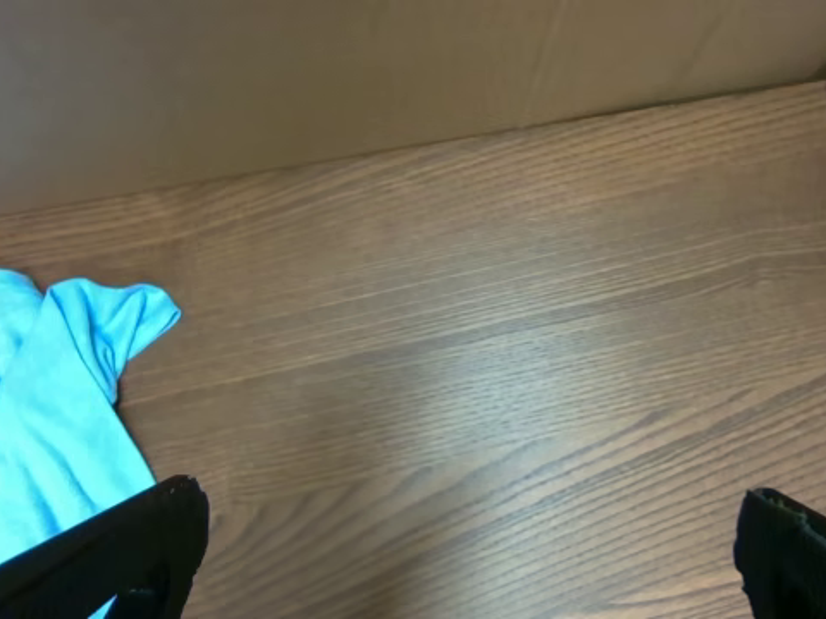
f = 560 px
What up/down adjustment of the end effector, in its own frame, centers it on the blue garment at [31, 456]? down 17.4 centimeters
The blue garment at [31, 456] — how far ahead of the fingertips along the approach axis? 21.3 centimeters
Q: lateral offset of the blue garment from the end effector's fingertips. left 29.1 centimeters
